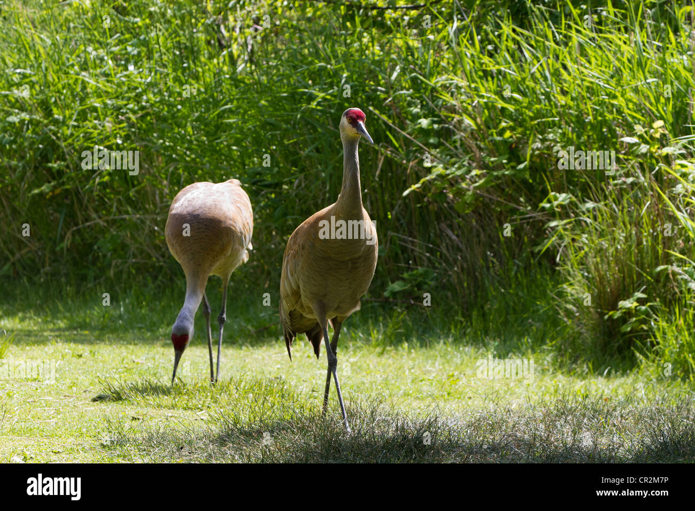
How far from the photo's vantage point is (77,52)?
20.1m

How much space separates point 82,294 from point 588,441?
11.4 m

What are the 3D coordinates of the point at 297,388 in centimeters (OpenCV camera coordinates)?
(-38, 100, 1239)

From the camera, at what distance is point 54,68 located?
20.0m

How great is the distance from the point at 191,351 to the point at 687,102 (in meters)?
5.26

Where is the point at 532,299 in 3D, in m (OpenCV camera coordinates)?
(1.62, 0.38, 14.37)

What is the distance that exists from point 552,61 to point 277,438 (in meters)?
7.13

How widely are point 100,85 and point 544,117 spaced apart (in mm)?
6407

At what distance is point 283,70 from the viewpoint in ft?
59.1

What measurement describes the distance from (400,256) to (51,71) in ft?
18.9

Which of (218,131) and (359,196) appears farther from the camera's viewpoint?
(218,131)

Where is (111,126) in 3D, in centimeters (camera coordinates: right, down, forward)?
(-277, -151, 1928)

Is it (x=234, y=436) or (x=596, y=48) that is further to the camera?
(x=596, y=48)

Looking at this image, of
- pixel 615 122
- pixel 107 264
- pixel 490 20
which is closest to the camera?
pixel 615 122

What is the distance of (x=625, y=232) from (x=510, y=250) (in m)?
2.63

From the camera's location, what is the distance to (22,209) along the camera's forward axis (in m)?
20.3

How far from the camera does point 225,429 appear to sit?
916cm

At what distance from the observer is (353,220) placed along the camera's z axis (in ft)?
30.8

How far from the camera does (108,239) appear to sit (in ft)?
63.2

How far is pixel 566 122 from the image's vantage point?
1453 centimetres

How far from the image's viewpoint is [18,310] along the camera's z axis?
731 inches

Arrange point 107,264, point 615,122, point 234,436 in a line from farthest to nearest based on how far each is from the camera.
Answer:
1. point 107,264
2. point 615,122
3. point 234,436

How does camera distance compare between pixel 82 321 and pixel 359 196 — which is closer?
pixel 359 196
